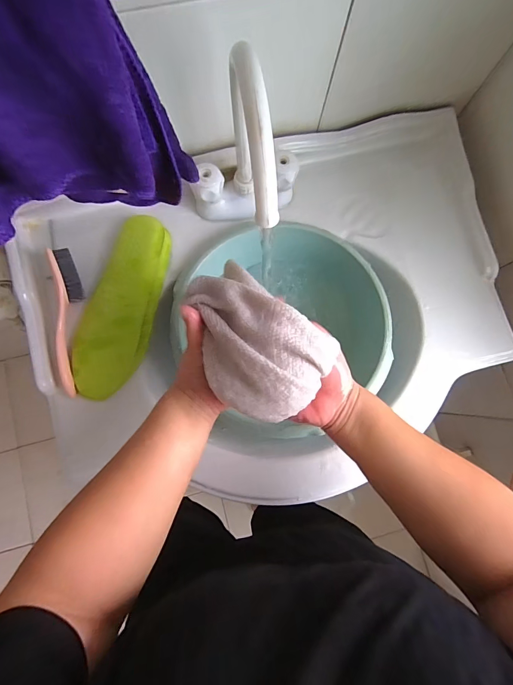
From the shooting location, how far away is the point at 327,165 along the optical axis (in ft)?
1.664

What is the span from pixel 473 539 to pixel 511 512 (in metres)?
0.039

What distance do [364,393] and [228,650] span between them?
0.761 ft

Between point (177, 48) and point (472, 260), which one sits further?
point (472, 260)

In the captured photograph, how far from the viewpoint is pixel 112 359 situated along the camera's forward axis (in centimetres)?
45.0

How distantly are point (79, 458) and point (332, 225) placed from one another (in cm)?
47.2

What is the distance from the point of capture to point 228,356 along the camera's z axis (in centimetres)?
30.8

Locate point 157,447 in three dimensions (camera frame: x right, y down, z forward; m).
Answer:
(-0.092, 0.097, 0.317)

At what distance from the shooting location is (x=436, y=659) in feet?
0.588

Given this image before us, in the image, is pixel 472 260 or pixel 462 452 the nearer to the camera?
pixel 472 260

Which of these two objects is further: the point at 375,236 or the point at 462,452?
the point at 462,452

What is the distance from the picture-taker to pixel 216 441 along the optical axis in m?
0.436

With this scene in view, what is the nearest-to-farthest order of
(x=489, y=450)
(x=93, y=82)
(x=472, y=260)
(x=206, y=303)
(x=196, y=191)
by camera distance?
(x=93, y=82), (x=206, y=303), (x=196, y=191), (x=472, y=260), (x=489, y=450)

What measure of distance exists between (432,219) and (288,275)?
232mm

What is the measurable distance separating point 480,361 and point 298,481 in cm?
30.9

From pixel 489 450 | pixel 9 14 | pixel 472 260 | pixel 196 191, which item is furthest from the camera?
pixel 489 450

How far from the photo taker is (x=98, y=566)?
0.260 m

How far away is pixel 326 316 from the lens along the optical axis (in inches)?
21.42

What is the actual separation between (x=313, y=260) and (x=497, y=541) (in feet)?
1.324

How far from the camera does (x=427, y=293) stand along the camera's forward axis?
1.633 feet

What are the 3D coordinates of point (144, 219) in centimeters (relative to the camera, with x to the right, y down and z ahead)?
(-15.4, -17.0, 47.0)

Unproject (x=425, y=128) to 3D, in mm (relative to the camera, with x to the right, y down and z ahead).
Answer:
(259, -327, 520)

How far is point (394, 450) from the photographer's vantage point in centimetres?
31.1
